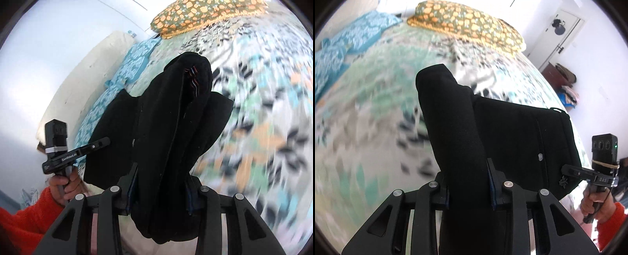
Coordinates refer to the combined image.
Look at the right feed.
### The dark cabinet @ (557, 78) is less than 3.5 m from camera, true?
Yes

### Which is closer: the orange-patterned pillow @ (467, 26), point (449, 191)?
Point (449, 191) is closer to the camera.

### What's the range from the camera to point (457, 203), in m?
I'd estimate 0.075 m.

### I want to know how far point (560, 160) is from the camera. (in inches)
Close to 8.1 in.

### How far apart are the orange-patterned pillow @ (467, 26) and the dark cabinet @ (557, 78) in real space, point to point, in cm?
It comes to 167.3 cm.

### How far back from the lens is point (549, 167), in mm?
Estimated at 203 mm.

